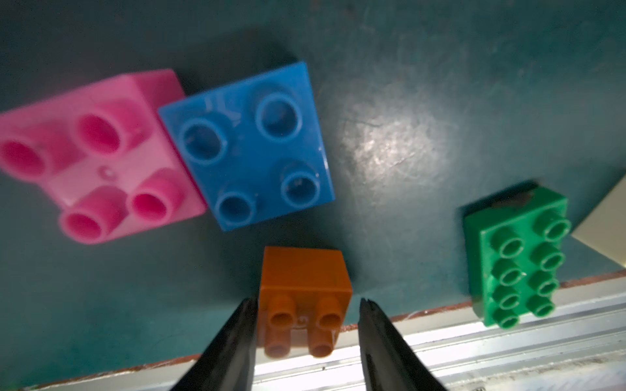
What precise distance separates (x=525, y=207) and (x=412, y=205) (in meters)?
0.04

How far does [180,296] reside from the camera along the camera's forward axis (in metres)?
0.09

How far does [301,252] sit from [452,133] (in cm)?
6.5

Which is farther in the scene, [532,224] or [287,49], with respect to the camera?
[532,224]

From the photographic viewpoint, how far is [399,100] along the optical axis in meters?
0.06

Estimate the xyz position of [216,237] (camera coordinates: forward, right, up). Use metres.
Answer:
(0.080, -0.034, -0.016)

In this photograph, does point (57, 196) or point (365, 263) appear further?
point (365, 263)

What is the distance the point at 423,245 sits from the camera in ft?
0.30

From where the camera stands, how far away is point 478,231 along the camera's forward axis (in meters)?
0.08

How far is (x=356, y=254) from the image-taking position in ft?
0.29

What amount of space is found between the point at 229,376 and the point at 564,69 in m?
0.13

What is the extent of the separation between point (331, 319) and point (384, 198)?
0.145ft

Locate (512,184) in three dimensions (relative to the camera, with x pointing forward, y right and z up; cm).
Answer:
(8.2, 7.6, 0.2)

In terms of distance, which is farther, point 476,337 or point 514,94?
point 476,337

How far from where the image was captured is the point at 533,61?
6.4 centimetres

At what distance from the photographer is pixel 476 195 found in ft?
0.27

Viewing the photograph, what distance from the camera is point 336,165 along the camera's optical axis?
7.1 centimetres

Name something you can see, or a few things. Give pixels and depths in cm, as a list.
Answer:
- pink brick (101,152): 4.6 cm
- green brick (518,253): 8.4 cm
- orange brick (305,270): 7.8 cm
- blue brick (250,146): 5.1 cm
